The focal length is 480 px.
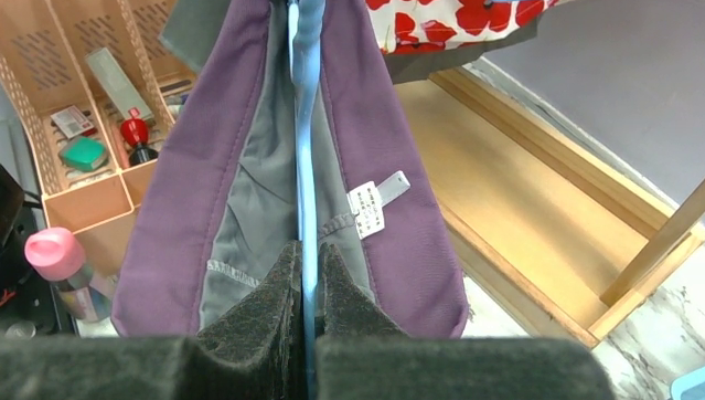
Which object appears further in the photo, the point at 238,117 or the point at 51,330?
the point at 51,330

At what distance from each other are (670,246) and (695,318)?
0.524 ft

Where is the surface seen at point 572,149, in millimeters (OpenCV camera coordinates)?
(293, -67, 648)

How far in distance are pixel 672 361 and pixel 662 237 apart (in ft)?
0.515

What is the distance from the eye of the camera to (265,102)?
219 millimetres

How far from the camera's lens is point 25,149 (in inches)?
25.99

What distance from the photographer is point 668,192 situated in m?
0.679

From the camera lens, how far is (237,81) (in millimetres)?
218

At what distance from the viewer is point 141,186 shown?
543mm

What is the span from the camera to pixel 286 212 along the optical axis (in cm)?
21.6

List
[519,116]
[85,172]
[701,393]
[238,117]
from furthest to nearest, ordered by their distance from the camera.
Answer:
[519,116] → [85,172] → [701,393] → [238,117]

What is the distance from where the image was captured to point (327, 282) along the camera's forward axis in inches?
4.16

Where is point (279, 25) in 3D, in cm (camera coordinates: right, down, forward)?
(-3.4, -8.1, 22.0)

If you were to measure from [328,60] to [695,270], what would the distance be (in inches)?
23.21

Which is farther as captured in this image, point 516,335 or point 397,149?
point 516,335

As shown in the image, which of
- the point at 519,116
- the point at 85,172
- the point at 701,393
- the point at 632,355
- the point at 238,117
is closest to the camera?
the point at 238,117

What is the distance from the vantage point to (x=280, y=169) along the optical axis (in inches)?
8.48

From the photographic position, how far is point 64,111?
0.689m

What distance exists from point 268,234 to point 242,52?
85 mm

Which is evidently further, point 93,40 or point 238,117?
point 93,40

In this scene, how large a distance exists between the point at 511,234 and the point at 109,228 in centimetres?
46.7

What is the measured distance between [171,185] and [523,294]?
40.3cm

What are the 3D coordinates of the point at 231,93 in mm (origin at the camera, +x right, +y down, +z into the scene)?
(-56, -49, 218)
